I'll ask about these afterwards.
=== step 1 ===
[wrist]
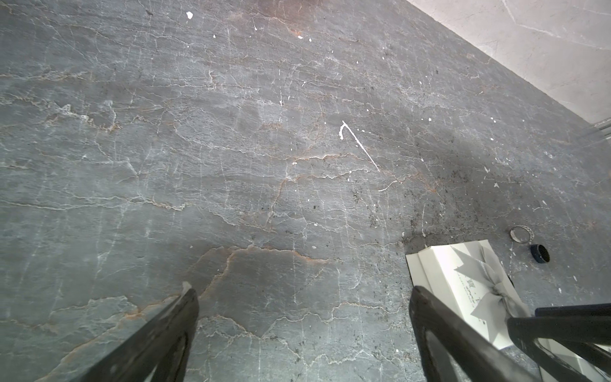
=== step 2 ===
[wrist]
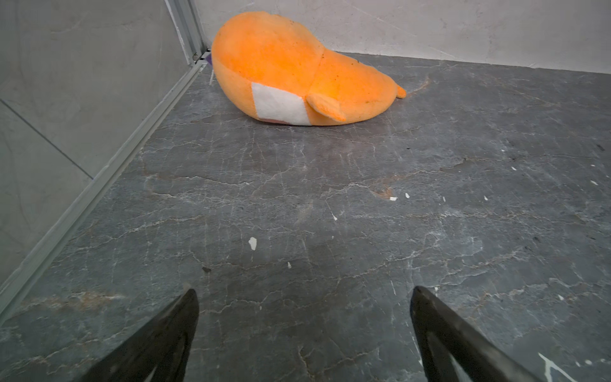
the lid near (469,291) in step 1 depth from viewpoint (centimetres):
17.6
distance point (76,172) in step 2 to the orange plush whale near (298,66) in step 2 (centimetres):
27.5
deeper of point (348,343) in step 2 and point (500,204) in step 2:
point (500,204) in step 2
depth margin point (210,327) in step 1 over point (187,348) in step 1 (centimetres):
5.4
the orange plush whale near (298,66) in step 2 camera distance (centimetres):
19.6
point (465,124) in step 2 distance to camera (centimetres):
25.9
